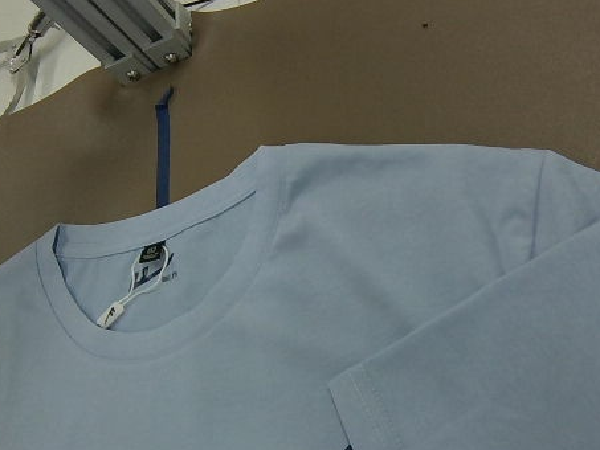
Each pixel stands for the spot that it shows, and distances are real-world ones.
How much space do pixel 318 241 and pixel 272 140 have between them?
0.081 meters

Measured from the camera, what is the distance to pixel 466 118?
12.92 inches

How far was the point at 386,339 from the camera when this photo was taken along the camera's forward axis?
297 millimetres

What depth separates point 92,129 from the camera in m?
0.462

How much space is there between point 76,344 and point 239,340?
0.392 feet

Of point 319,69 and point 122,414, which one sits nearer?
point 122,414

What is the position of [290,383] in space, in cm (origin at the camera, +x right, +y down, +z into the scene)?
(-0.5, 8.1, 30.9)

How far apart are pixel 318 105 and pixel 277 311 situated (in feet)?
0.429

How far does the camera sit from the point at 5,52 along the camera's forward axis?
0.761 m

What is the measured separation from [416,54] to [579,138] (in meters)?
0.108

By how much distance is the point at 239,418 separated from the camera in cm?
31.4

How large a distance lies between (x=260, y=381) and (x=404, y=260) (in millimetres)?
98

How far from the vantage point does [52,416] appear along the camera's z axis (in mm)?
368

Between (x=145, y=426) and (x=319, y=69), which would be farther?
(x=319, y=69)

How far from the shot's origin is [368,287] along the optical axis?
311 millimetres

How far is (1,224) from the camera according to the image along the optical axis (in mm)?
465

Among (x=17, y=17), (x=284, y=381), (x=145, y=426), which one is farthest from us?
(x=17, y=17)

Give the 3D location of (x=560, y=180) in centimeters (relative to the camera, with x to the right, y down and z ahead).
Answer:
(12.3, -2.1, 28.9)

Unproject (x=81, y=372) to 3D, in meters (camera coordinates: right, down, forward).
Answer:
(-0.134, 0.091, 0.372)

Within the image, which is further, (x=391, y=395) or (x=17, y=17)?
(x=17, y=17)

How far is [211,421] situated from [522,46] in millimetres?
259

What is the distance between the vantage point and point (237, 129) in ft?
1.304

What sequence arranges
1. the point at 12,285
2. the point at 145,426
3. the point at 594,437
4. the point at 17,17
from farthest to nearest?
the point at 17,17 → the point at 12,285 → the point at 145,426 → the point at 594,437
